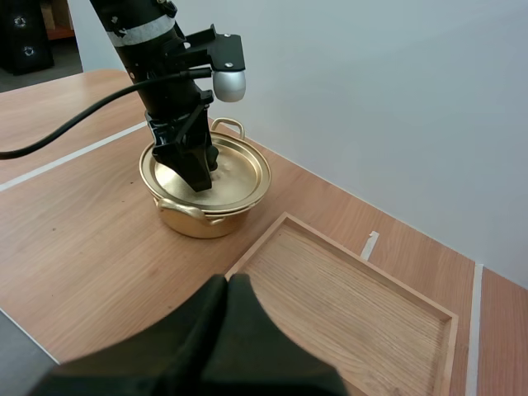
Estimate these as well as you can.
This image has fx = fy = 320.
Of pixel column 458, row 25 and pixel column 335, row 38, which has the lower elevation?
pixel column 335, row 38
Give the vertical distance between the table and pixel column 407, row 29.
26.3 centimetres
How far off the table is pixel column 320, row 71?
17.3 centimetres
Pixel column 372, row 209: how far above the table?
0.0 centimetres
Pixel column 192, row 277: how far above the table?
0.0 centimetres
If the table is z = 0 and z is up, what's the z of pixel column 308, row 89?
13.9 centimetres
